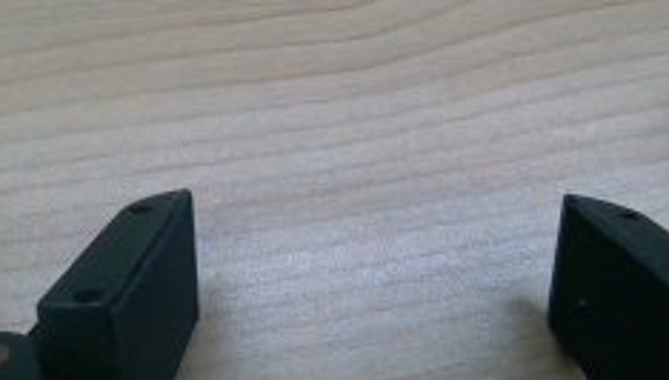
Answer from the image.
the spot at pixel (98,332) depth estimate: 0.064 metres.
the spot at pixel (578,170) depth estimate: 0.125 metres.
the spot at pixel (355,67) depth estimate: 0.137 metres.
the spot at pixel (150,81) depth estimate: 0.133 metres.
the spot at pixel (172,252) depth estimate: 0.082 metres.
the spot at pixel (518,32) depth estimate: 0.143 metres.
